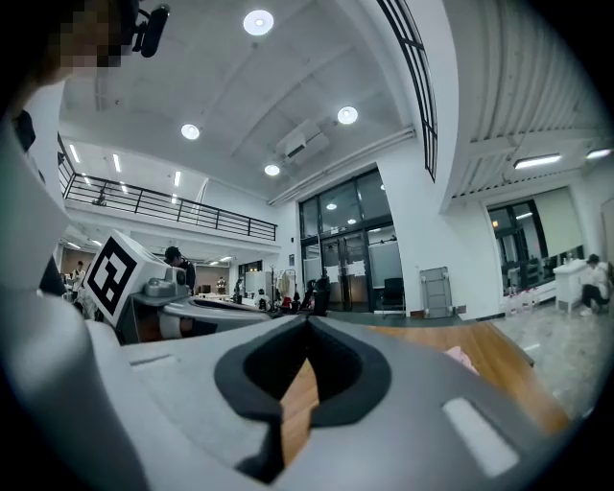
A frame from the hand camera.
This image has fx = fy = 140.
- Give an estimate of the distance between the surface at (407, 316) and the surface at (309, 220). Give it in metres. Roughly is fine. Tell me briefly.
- Best guess: 4.7 m.
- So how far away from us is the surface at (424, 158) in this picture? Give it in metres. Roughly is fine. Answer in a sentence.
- The depth is 2.9 m.
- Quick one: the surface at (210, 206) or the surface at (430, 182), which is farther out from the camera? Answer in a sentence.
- The more distant is the surface at (210, 206).
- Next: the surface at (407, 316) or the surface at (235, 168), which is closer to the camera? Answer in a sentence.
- The surface at (407, 316) is closest.
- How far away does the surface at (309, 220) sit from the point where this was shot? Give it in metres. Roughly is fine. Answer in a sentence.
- The depth is 5.8 m.
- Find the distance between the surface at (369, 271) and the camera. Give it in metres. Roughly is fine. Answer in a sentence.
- That's 4.0 m.
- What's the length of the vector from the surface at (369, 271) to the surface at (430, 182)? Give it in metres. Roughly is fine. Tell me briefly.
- About 2.9 m.
